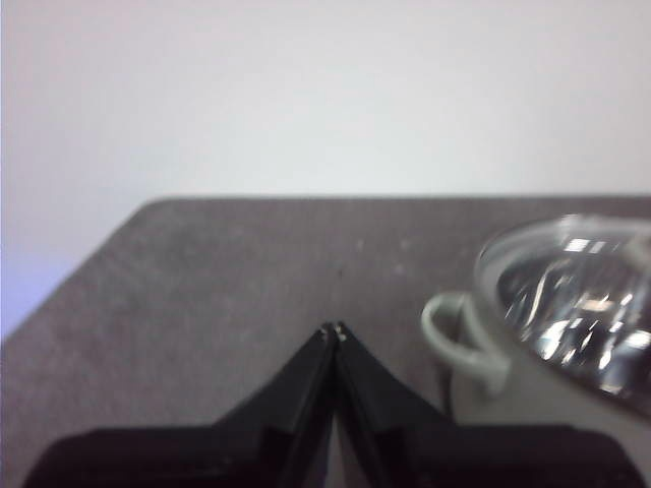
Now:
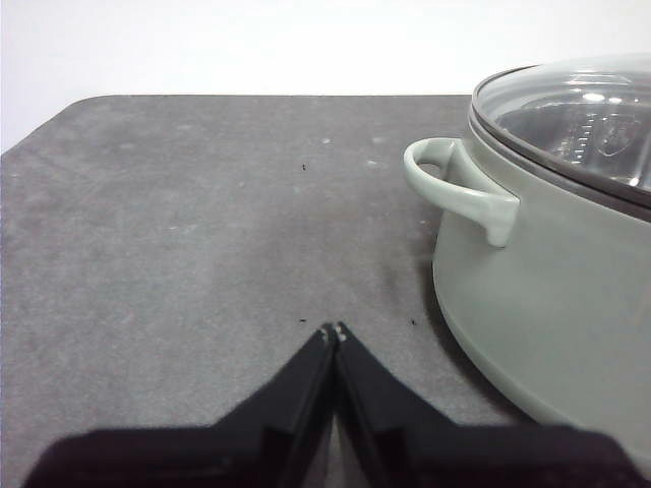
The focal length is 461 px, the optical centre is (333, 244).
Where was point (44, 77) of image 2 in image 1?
[119, 182]
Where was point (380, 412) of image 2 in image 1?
on the gripper
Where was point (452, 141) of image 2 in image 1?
[462, 295]
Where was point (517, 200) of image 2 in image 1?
[508, 361]
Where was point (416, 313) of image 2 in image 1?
hidden
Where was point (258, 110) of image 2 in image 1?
[301, 212]
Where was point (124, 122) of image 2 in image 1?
[187, 225]
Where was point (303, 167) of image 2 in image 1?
[340, 272]
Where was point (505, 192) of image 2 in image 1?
[499, 351]
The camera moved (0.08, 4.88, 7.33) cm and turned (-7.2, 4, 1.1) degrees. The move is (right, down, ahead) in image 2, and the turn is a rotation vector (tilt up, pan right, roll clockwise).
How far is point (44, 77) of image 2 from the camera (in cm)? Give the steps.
Match in image 1: (119, 182)
Lens distortion: small
Without the rotation = (119, 182) rotated by (7.2, -4, -1.1) degrees = (71, 123)
Shift in y = 123 - 77 = 46 px
Pixels from centre = 123 - 244 = -121 px
Depth = (focal length * move down - pixels from centre * move ahead) / shift = (461 * 4.88 - (-121) * 7.33) / 46 = (2249.68 - (-886.93)) / 46 = 3136.61 / 46 = 68.2 cm
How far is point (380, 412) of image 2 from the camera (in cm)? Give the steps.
Match in image 1: it moves with the camera, so can't triangulate
Estimated depth ≈ 8.3 cm
